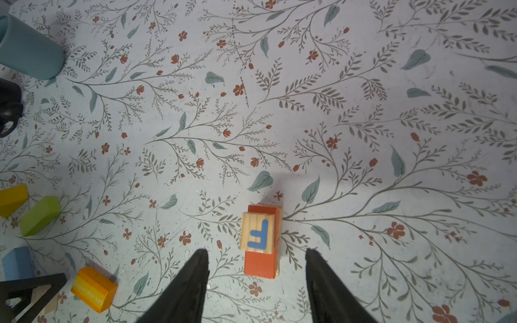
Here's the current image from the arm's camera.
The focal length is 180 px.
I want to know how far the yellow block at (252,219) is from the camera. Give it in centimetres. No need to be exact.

16 cm.

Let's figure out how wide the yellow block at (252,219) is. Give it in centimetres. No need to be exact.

3 cm.

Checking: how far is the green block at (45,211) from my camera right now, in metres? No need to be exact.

0.28 m.

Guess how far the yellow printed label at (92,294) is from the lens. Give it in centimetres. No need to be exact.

24 cm.

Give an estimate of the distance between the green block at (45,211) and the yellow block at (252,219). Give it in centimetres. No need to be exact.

34 cm.

